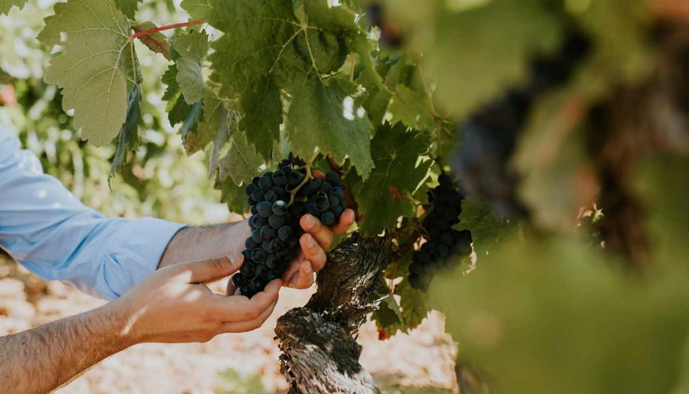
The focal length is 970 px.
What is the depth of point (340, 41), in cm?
94.7
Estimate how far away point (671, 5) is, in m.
0.541
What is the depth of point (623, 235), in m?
0.583
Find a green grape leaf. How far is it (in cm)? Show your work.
Position in the image: (391, 177)
Endpoints: (371, 233), (408, 132)
Size in pixels = √((408 - 371)² + (233 - 132)²) = 108 px
Actual size ≈ 12.5 cm
Distance from the camera = focal length · actual size / size in pixels = 970 · 12.5 / 108 = 112.3 cm
